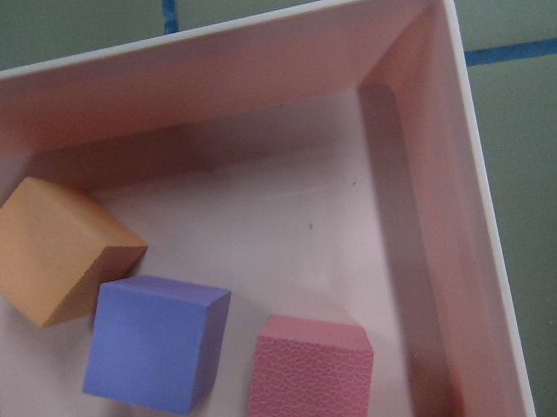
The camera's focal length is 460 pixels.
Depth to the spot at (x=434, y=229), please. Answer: It's 11 in away.
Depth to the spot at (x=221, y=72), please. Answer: It's 10 in away.
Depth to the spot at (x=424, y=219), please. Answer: It's 11 in away.
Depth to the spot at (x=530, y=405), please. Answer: It's 7 in away.
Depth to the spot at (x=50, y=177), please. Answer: It's 13 in away.
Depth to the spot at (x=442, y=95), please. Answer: It's 9 in away.
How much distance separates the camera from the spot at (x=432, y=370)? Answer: Roughly 11 in from the viewpoint.
